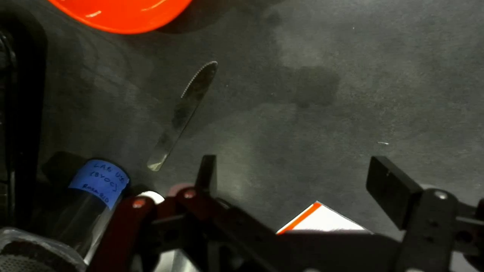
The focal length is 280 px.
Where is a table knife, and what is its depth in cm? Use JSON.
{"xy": [182, 117], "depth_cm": 28.5}
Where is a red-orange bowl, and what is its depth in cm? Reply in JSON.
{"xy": [124, 17], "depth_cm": 19.6}
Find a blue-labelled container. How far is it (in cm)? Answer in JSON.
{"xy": [100, 181], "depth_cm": 30.8}
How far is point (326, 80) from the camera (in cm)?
24.1
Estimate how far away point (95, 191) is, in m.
0.298
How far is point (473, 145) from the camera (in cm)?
25.8
